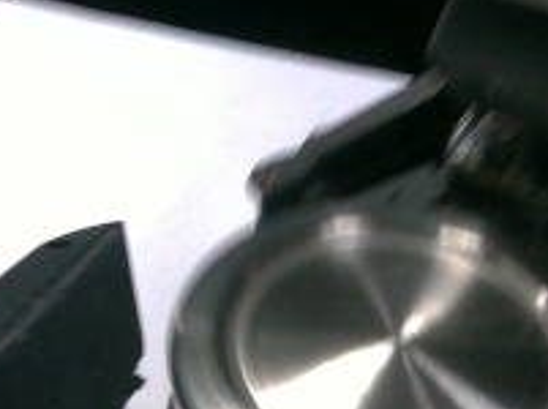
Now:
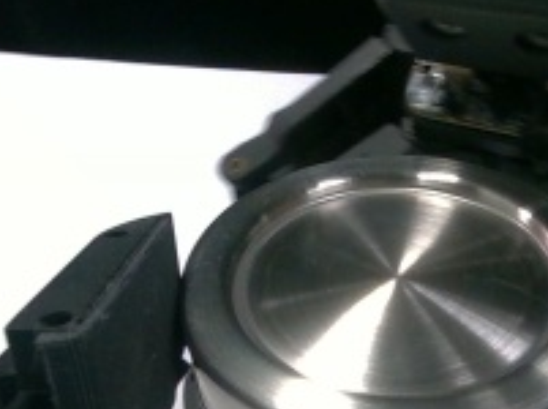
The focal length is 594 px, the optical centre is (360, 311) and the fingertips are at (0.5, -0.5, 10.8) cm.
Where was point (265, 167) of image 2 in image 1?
[295, 186]
